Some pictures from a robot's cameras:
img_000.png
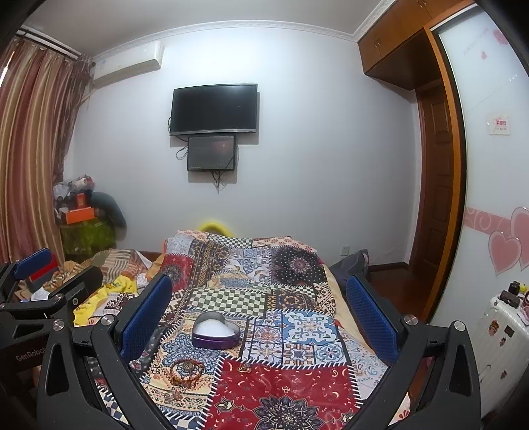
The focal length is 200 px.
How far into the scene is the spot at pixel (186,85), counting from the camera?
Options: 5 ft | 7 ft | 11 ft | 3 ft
5 ft
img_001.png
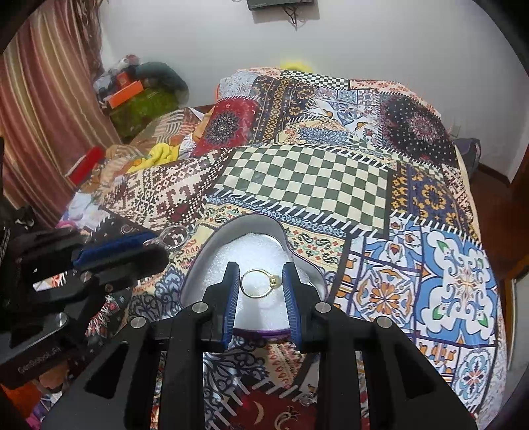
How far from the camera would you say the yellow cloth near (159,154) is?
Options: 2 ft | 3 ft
2 ft
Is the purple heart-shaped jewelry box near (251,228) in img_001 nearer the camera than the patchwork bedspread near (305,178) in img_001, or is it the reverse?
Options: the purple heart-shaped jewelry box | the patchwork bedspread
the purple heart-shaped jewelry box
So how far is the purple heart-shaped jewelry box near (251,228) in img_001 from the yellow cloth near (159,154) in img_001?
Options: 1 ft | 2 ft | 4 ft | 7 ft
2 ft
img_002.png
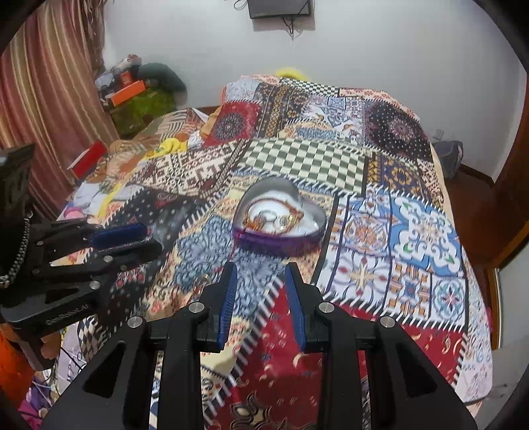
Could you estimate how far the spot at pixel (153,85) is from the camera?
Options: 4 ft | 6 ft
4 ft
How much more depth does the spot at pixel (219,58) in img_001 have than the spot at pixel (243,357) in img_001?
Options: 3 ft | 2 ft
3 ft
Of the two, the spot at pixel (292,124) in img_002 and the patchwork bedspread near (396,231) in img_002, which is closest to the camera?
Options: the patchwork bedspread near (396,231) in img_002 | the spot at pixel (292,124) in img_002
the patchwork bedspread near (396,231) in img_002
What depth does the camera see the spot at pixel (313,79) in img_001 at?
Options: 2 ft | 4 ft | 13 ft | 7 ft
2 ft
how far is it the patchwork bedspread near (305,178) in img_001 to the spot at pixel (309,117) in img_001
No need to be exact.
1 ft.
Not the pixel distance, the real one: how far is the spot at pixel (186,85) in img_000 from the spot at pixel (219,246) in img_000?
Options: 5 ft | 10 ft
5 ft
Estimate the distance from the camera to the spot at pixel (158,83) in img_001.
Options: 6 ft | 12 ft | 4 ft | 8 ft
4 ft
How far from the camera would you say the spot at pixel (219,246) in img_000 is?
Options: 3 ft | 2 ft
3 ft
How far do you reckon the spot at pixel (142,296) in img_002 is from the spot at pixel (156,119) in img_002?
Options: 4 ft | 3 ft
4 ft
